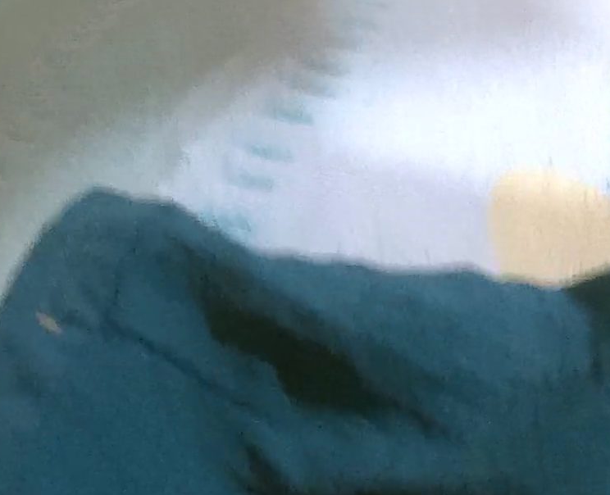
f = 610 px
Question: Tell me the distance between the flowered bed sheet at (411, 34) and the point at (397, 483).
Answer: 27.3 centimetres

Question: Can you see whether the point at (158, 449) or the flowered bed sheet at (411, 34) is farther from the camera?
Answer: the flowered bed sheet at (411, 34)

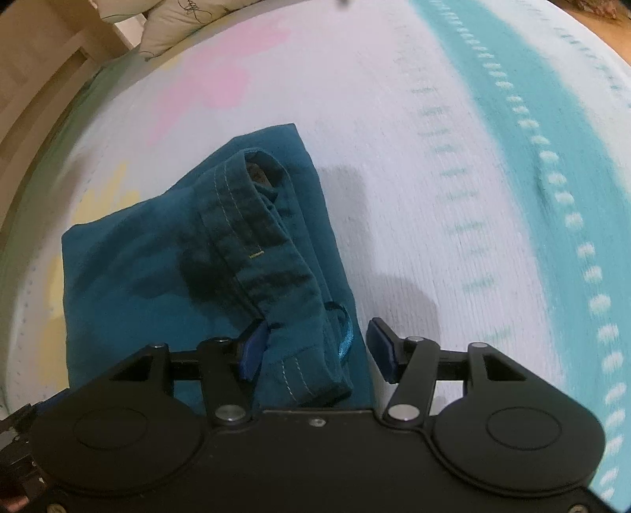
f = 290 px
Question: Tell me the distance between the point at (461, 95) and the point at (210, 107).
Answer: 25.7 centimetres

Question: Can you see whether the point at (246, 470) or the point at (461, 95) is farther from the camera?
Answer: the point at (461, 95)

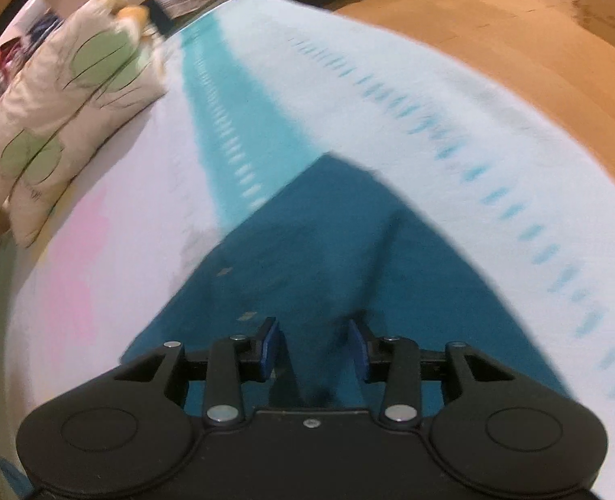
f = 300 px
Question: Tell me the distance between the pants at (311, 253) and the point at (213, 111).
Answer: 26.6 centimetres

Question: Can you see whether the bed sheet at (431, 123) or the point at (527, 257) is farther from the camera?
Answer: the bed sheet at (431, 123)

